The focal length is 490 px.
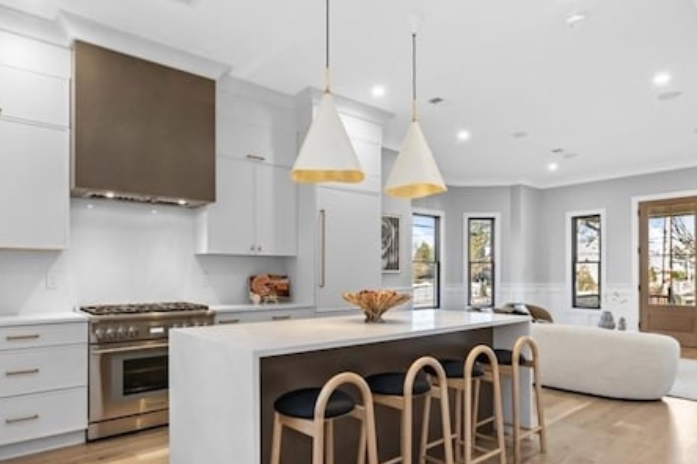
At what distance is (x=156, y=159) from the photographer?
383cm

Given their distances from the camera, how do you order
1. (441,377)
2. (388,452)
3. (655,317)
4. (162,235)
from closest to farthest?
1. (441,377)
2. (388,452)
3. (162,235)
4. (655,317)

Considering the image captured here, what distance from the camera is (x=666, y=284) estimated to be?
7.40 m

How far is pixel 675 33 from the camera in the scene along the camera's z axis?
3.55 m

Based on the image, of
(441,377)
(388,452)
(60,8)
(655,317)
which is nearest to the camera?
(441,377)

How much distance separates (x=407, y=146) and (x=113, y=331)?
2373 millimetres

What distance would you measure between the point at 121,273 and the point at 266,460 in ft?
7.96

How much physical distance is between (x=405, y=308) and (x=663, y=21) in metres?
4.24

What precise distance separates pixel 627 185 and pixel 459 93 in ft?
15.3

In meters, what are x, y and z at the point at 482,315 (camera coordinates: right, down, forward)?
(0.94, 0.59, 3.37)

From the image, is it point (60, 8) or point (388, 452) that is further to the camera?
point (60, 8)

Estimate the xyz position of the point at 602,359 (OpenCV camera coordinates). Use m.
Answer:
(2.31, 1.17, 4.37)

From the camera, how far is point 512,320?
3.23 metres

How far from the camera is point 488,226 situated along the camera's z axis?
8609 millimetres

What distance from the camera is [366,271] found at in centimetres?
498

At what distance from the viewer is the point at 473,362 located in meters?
2.62

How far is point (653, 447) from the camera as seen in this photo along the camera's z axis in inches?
125

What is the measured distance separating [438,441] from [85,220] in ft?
10.2

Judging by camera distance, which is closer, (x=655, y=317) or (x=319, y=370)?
(x=319, y=370)

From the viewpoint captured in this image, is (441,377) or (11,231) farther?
(11,231)

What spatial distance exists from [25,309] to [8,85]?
61.6 inches

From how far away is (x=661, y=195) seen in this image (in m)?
7.51

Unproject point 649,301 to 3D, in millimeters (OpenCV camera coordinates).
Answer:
(4668, 1100, 7524)
